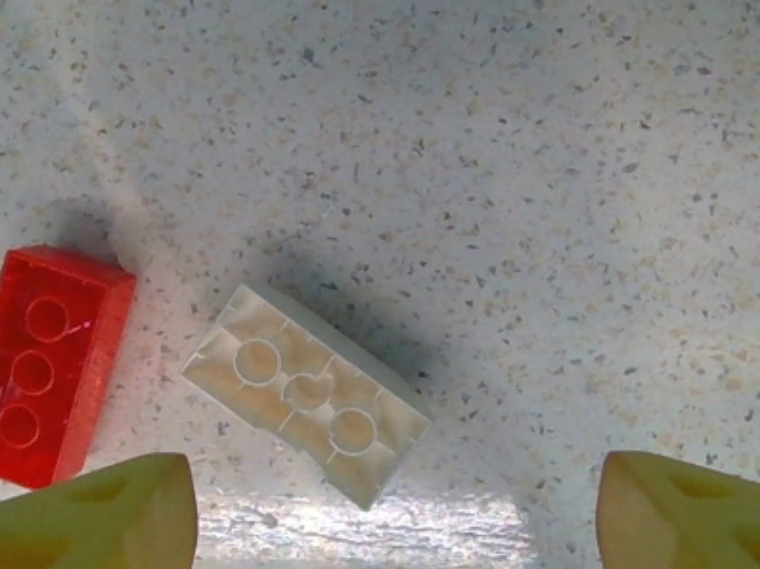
Determine the axial distance between the fingertips and the red lego at column 60, row 311.
[a] 20.7 centimeters [b] 10.6 centimeters
Answer: [b]
how far left-right is the red lego at column 60, row 311 relative to the hand
[a] 9.2 centimeters to the left [b] 9.2 centimeters to the right
Answer: [a]
The long cream-white plastic brick, left or right of the fingertips, and how much?
[a] 3.2 centimeters to the left [b] 3.2 centimeters to the right
Answer: [a]
